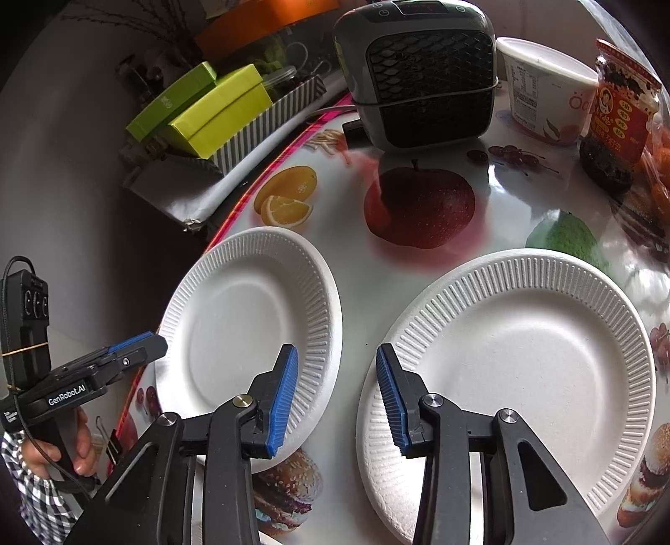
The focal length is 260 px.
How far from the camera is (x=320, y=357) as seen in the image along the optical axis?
12.8 cm

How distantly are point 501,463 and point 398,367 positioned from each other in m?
0.055

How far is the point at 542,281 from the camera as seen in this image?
110 millimetres

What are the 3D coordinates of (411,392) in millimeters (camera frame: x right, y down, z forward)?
(26, 36, 80)

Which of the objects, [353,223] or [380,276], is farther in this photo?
[353,223]

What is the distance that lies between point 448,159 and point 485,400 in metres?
0.181

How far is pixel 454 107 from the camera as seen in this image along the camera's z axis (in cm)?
14.3

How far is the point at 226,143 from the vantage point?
10.91 inches

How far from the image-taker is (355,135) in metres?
0.222

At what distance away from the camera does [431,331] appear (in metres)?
0.123

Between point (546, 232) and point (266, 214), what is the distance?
226 mm

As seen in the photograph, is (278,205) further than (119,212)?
No

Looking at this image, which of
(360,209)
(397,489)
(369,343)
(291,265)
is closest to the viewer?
(397,489)

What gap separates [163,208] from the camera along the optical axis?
35.4cm

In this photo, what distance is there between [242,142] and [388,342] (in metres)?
0.316

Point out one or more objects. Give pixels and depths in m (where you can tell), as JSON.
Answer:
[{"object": "red-labelled jar", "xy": [619, 117]}, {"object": "white yoghurt tub", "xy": [544, 87]}, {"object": "grey fan heater", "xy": [418, 71], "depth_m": 0.118}]

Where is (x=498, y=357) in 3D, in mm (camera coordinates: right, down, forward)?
(86, 38, 113)

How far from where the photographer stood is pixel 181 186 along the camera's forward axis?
0.357 metres
